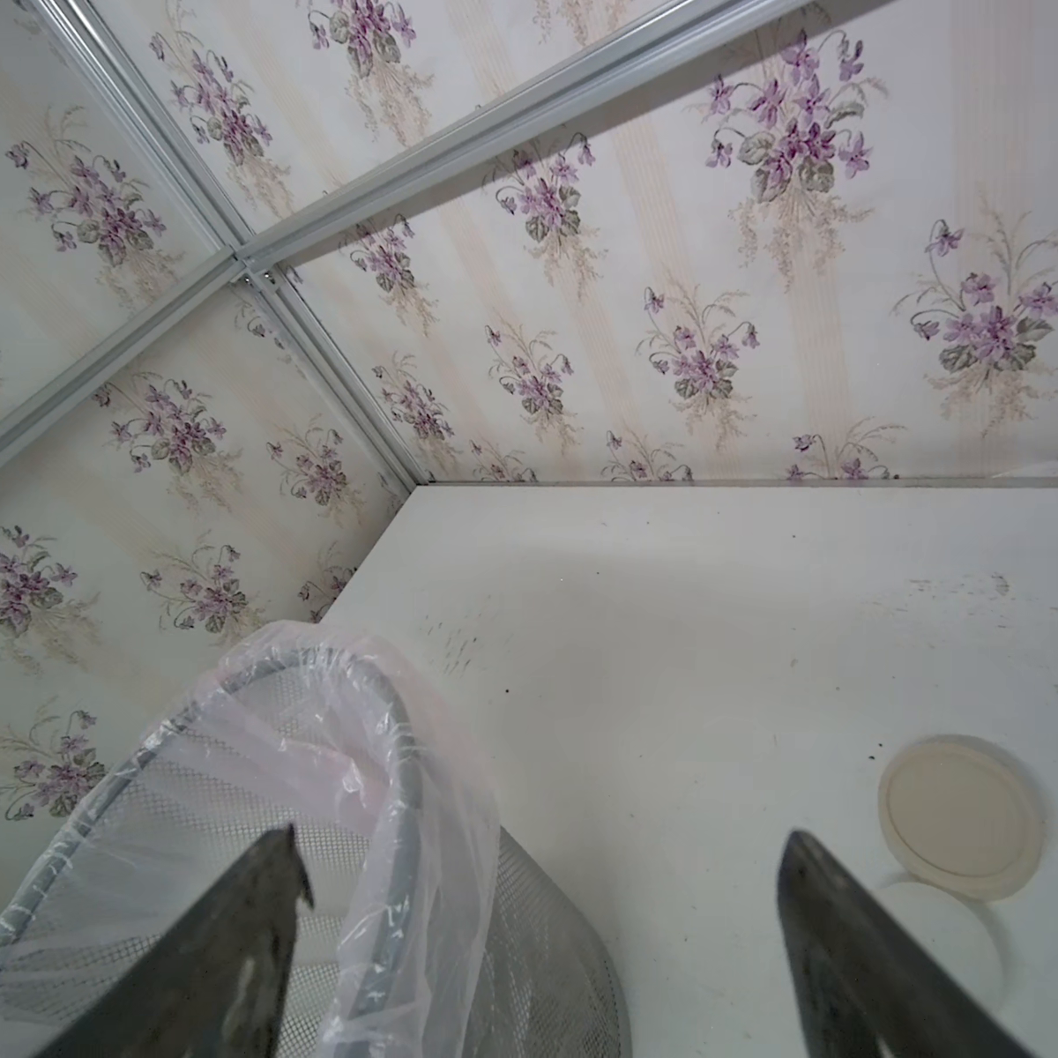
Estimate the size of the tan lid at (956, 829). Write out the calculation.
True size ~ 8.8 cm
Opposite edges: (938, 886), (985, 744)
Size in the image = sqrt((985 - 938)**2 + (886 - 744)**2) = 150 px
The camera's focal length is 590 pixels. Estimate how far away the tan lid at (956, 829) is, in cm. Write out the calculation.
Distance = focal length * true size / size in the image = 590 * 8.8 / 150 = 34.6 cm
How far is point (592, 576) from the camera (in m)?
0.64
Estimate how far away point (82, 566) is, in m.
0.66
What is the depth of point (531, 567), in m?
0.70
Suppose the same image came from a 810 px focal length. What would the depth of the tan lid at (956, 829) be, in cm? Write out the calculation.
Distance = focal length * true size / size in the image = 810 * 8.8 / 150 = 47.5 cm
